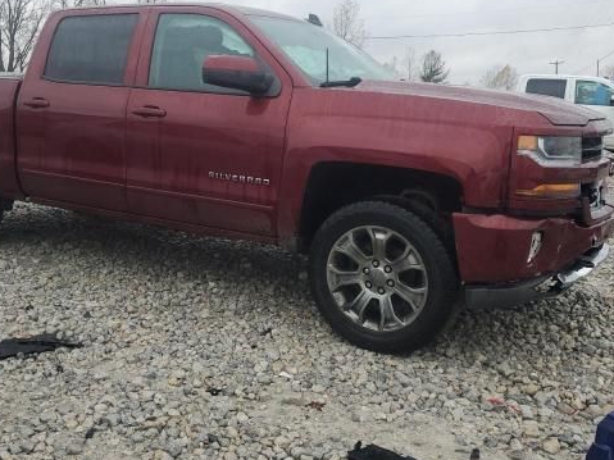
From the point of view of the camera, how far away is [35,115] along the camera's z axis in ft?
15.7

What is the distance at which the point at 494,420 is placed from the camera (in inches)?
127

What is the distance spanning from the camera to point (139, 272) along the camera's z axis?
5.04 meters

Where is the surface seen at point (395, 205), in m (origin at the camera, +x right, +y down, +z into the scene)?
(0.47, -0.13, 3.66)

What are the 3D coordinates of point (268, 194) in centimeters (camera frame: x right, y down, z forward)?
(-22, -21, 393)

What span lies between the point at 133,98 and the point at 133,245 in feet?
5.50

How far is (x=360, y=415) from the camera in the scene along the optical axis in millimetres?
3205

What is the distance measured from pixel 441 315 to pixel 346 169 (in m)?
0.95

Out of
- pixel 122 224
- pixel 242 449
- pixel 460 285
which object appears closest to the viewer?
pixel 242 449

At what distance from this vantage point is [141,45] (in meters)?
4.45

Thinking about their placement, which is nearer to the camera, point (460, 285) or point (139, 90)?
point (460, 285)

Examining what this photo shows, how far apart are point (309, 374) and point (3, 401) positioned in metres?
1.50

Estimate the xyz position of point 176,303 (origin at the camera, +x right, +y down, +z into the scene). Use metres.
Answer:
(-0.87, 0.48, 4.49)

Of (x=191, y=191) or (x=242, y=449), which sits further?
(x=191, y=191)

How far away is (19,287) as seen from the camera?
4706mm

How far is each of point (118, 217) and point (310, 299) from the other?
4.76ft

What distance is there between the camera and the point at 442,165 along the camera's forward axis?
11.2ft

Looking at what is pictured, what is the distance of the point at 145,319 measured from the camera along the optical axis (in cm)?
421

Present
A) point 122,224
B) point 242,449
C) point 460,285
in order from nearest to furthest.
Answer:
point 242,449 < point 460,285 < point 122,224

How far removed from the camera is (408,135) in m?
3.51

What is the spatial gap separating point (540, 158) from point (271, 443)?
1.84 m

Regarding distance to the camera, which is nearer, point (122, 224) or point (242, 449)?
point (242, 449)

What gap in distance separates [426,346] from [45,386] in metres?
2.05
